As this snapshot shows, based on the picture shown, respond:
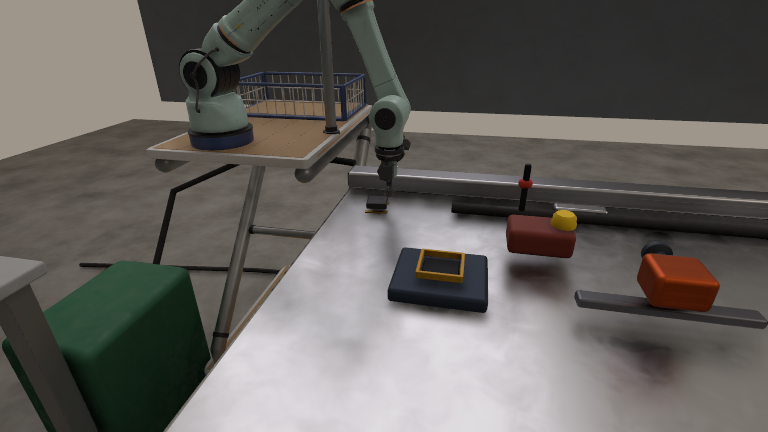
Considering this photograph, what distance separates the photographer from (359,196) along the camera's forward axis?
3.694 feet

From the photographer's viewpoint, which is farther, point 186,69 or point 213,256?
point 213,256

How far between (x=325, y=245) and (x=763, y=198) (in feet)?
3.35

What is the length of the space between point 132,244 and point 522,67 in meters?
4.99

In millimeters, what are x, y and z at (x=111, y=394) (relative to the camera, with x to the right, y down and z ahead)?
(-771, 505, 1173)

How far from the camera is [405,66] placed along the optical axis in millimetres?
5839

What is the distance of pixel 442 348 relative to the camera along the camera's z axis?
615 mm

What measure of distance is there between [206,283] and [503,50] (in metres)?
4.86

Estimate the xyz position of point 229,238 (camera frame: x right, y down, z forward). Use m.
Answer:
(-0.995, 0.145, 2.670)

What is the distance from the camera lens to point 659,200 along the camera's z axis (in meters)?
1.01

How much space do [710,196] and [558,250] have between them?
0.51 m

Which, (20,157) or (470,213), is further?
(20,157)

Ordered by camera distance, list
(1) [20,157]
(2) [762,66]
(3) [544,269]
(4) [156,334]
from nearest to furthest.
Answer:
(3) [544,269] < (4) [156,334] < (1) [20,157] < (2) [762,66]

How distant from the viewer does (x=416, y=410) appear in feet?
1.70

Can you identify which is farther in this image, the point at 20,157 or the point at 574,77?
the point at 574,77

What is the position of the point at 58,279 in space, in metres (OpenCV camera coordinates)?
(-1.784, 0.348, 2.271)

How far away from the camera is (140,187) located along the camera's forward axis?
11.390ft

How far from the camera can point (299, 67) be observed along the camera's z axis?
6.17 m

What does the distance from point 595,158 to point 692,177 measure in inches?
31.33

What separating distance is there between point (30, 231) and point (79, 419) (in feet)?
7.51

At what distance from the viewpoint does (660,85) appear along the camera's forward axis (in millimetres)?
5276

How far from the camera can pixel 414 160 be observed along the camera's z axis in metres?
4.04

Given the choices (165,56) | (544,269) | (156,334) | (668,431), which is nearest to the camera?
(668,431)
